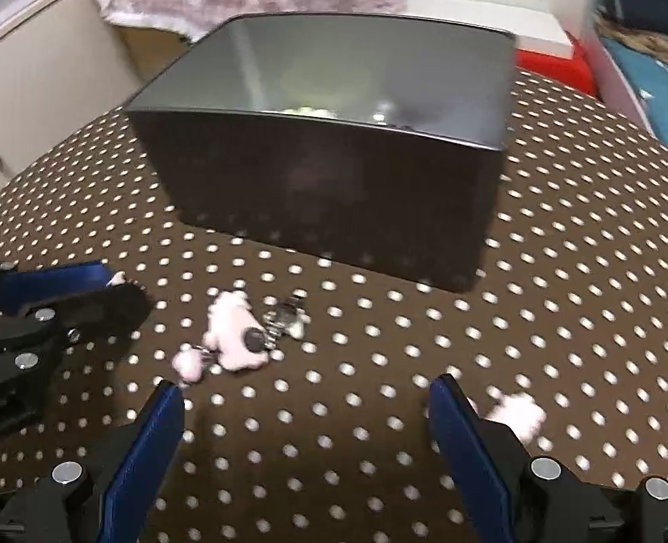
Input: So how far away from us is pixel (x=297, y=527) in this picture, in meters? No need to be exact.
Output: Looks like 0.11 meters.
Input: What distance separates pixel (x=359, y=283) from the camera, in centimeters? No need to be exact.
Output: Pixel (x=359, y=283) sits about 17 centimeters away.
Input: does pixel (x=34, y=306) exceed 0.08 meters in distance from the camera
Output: Yes
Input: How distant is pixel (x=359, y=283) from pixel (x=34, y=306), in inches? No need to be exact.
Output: Roughly 5 inches in a straight line.
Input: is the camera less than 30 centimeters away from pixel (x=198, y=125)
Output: Yes
